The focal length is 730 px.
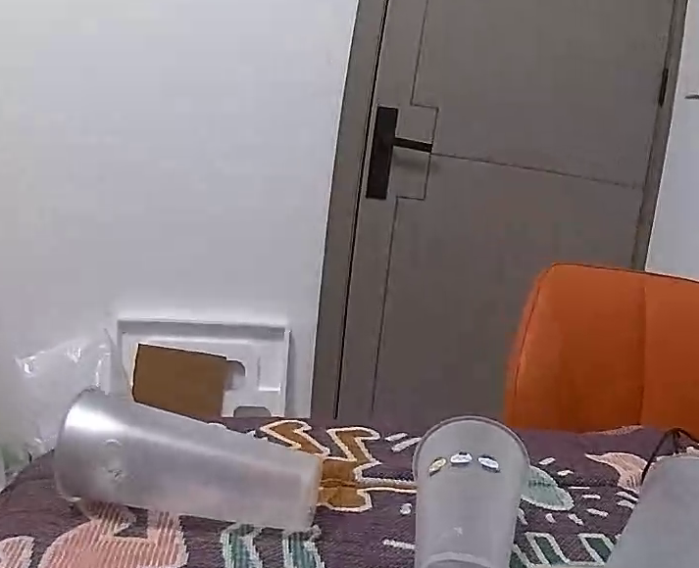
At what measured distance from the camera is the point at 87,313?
1834mm

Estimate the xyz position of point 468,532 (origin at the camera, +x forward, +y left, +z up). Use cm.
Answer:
(39.9, -6.7, -14.3)

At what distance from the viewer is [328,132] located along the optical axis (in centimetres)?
181.2

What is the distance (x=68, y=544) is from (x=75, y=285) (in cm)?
148.4

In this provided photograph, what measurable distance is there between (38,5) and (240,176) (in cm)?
73.2

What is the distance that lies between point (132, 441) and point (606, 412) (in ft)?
2.288

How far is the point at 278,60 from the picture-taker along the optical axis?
5.806 ft

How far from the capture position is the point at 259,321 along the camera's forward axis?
1.875 meters

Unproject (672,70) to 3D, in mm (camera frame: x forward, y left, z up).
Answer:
(1846, -860, 637)

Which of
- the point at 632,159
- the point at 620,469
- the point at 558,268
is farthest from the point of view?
the point at 632,159

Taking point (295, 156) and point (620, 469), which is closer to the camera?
point (620, 469)

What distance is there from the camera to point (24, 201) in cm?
176.7

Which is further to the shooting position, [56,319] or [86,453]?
[56,319]

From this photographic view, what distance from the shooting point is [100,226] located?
1.802 metres

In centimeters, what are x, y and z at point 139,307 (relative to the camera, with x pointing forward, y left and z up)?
(184.7, 54.5, -4.5)

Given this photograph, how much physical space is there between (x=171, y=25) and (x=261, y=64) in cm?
25.6

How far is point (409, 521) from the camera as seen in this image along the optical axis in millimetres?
512

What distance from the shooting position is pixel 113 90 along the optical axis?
1.742 meters

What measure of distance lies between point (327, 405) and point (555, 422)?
3.561 feet

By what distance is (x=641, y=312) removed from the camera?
1.012 m

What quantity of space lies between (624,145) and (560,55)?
308 mm

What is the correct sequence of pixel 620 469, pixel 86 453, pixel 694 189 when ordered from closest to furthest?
pixel 86 453 < pixel 620 469 < pixel 694 189

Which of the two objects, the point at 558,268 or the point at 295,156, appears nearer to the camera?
the point at 558,268
